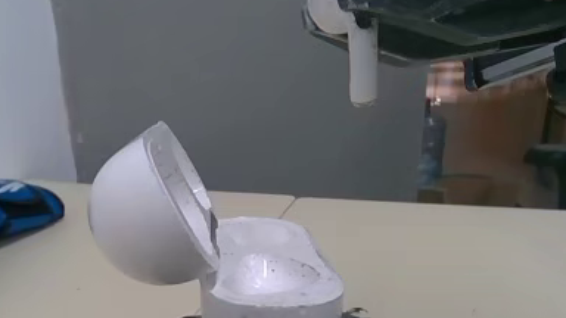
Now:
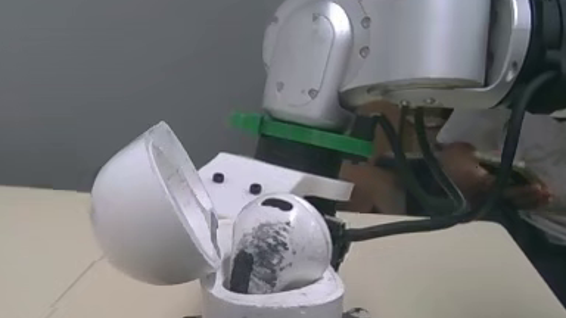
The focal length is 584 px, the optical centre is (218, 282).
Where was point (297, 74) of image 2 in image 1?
moved
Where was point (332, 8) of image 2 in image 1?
moved
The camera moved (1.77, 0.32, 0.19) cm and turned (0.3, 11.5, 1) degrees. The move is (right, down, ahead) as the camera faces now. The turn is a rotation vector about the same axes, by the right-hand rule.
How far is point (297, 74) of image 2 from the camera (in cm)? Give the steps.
Match in image 1: it moved, so can't triangulate
Depth ≈ 27.7 cm
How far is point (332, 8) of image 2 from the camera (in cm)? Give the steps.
Match in image 1: it moved, so can't triangulate
Depth ≈ 26.6 cm
